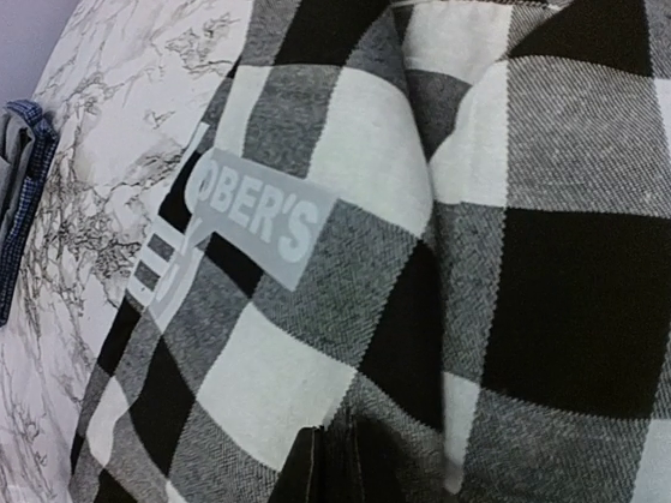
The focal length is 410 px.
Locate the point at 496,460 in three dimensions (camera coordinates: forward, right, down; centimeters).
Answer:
(7.7, 3.5, 4.5)

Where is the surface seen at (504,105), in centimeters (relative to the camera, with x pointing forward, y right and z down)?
(9.0, 4.1, -3.5)

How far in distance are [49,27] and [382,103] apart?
2.230 feet

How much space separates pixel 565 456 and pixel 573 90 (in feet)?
0.265

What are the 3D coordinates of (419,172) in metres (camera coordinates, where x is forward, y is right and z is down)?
(0.098, 0.021, -0.019)

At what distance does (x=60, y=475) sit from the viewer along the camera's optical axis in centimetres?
22.2

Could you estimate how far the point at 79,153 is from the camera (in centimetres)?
28.4

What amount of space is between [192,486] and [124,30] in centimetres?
35.8

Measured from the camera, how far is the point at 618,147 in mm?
74

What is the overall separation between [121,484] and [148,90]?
0.748 ft

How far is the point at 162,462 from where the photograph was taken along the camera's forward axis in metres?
0.121

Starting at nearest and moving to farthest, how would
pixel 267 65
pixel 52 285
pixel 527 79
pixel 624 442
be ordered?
pixel 624 442 < pixel 527 79 < pixel 267 65 < pixel 52 285

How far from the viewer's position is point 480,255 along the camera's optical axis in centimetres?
9.0

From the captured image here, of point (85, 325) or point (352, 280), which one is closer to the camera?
point (352, 280)

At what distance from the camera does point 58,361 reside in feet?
0.793

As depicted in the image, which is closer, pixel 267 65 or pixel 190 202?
pixel 267 65

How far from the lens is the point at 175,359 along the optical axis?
133mm

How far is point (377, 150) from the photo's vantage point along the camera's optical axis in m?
0.099

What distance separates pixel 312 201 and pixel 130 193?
0.527ft

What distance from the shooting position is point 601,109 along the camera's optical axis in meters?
0.077

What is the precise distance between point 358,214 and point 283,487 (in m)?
0.063

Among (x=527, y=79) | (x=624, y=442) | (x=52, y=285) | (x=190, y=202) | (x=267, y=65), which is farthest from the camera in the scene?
(x=52, y=285)
